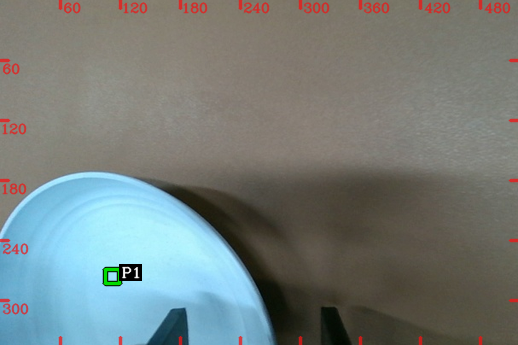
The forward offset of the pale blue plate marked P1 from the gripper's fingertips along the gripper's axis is 4.5 cm.
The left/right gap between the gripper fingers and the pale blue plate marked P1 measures 9.2 cm to the left.
